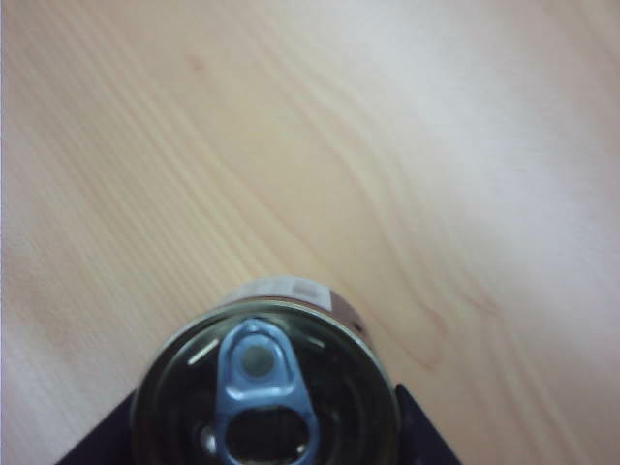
Estimate depth: the surface at [319, 121].
0.200m

Estimate depth: the surface at [99, 142].
0.197m

Estimate depth: the surface at [430, 285].
0.191m

Estimate depth: the surface at [205, 43].
0.205m

